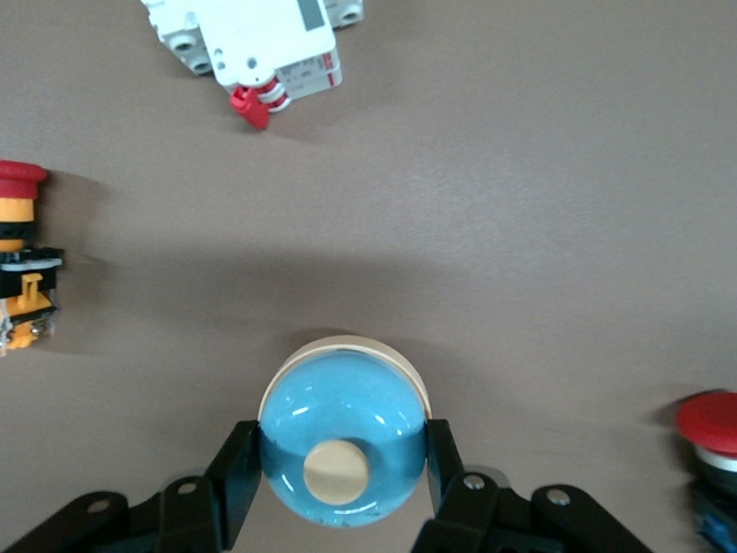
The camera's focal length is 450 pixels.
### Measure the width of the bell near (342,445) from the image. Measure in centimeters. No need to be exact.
5

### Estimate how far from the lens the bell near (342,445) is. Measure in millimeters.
130

